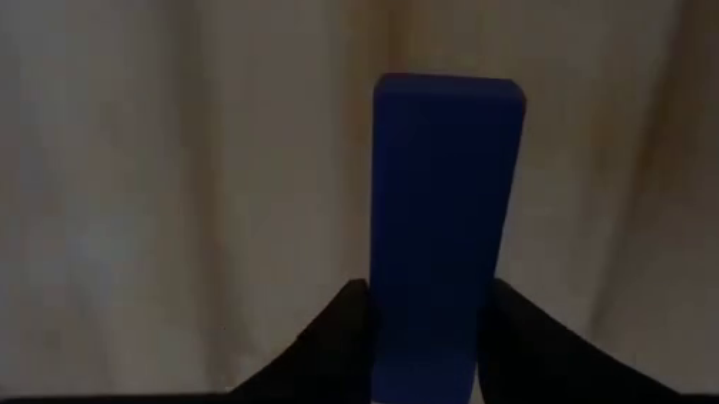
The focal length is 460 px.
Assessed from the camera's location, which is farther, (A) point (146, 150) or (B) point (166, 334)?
(B) point (166, 334)

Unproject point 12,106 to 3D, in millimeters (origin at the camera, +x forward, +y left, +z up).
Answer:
(168, 120, 33)

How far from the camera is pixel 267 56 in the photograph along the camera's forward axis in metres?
0.140

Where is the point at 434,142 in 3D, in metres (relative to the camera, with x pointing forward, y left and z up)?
(0.078, -0.013, 0.010)

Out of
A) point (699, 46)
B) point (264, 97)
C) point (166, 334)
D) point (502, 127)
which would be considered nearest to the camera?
point (502, 127)

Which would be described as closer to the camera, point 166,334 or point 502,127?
point 502,127

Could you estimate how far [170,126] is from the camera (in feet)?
0.513

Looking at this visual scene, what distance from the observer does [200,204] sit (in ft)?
0.543

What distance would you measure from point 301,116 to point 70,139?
8.6 cm

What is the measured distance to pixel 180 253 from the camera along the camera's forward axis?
176 millimetres

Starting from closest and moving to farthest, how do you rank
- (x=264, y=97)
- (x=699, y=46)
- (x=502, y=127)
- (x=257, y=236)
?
(x=502, y=127)
(x=699, y=46)
(x=264, y=97)
(x=257, y=236)

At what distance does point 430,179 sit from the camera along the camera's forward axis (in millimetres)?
80

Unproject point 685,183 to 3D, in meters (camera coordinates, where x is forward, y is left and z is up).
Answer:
(0.124, -0.092, 0.005)

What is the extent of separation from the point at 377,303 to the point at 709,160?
10.2cm

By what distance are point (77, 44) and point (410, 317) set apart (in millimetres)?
137

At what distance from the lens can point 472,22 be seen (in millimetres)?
123

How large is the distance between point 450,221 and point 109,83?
0.421ft

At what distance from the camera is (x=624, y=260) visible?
13.7 centimetres

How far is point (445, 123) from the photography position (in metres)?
0.077

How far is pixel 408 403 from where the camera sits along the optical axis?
0.099 m

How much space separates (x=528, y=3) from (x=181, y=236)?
137 mm

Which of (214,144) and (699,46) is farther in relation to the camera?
(214,144)

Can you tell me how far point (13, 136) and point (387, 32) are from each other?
14.0cm
